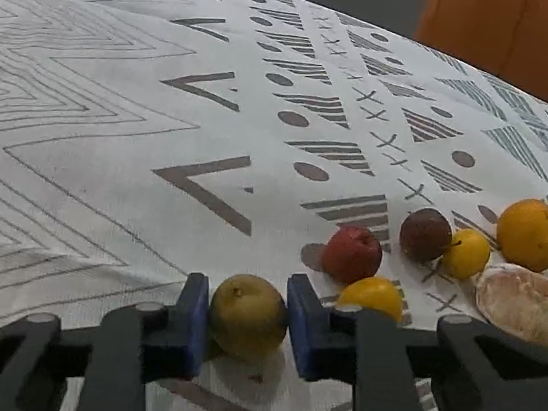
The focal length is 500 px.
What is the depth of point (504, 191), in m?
0.30
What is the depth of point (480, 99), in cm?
41.8
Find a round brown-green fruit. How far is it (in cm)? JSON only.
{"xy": [246, 317], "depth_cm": 13.0}
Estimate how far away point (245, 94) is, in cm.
28.1
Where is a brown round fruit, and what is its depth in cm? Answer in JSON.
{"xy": [424, 230], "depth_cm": 21.6}
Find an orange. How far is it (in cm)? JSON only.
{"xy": [528, 230], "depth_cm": 23.8}
